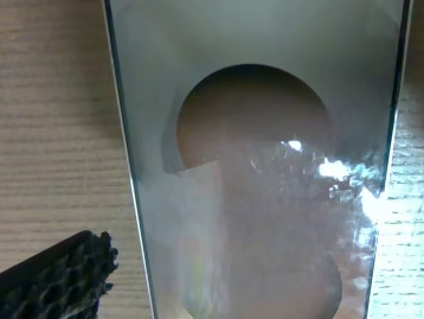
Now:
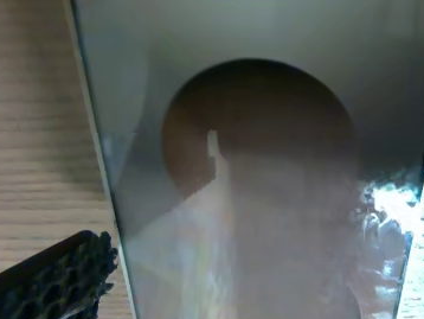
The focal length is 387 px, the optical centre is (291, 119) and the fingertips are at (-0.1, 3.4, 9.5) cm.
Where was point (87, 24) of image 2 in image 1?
[120, 38]
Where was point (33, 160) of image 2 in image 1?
[68, 151]
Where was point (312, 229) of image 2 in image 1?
[299, 204]
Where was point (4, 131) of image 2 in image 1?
[44, 126]
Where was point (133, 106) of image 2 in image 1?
[154, 104]
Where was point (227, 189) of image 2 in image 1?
[229, 171]
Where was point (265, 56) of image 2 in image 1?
[261, 62]
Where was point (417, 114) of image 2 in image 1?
[379, 107]
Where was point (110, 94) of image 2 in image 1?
[138, 92]
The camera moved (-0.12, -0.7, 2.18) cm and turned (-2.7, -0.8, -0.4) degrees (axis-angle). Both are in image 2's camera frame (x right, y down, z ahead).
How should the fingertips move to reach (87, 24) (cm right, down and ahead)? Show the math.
Match in image 1: (120, 38)
Lens distortion: small
With the camera's turn undone = (120, 38) rotated by (2.7, 0.8, 0.4) degrees = (125, 18)
Disparity in x = 125 - 87 = 38 px
Pixels from centre = 125 - 291 = -166 px
Depth = (focal length * move right - pixels from centre * move ahead) / disparity = (387 * (-0.12) - (-166) * 2.18) / 38 = (-46.44 - (-361.88)) / 38 = 315.44 / 38 = 8.3 cm
Right of the camera = (x - centre x) * depth / focal length = (87 - 291) * 8.3 / 387 = -4.4 cm
Down from the camera = (y - centre y) * depth / focal length = (24 - 119) * 8.3 / 387 = -2.0 cm
From the fingertips = (right, down, depth) - fingertips = (-4.4, -2.0, 8.3) - (-0.1, 3.4, 9.5) = (-4.3, -5.4, -1.2) cm
Would the fingertips close on that exact spot? no
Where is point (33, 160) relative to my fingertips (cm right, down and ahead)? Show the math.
Match in image 1: (68, 151)
Lens distortion: small
With the camera's turn undone = (68, 151) rotated by (2.7, 0.8, 0.4) degrees = (76, 131)
Disparity in x = 76 - 33 = 43 px
Pixels from centre = 76 - 291 = -215 px
Depth = (focal length * move right - pixels from centre * move ahead) / disparity = (387 * (-0.12) - (-215) * 2.18) / 43 = (-46.44 - (-468.7)) / 43 = 422.26 / 43 = 9.8 cm
Right of the camera = (x - centre x) * depth / focal length = (33 - 291) * 9.8 / 387 = -6.5 cm
Down from the camera = (y - centre y) * depth / focal length = (160 - 119) * 9.8 / 387 = 1.0 cm
From the fingertips = (right, down, depth) - fingertips = (-6.5, 1.0, 9.8) - (-0.1, 3.4, 9.5) = (-6.4, -2.4, 0.3) cm
Would the fingertips close on that exact spot? no
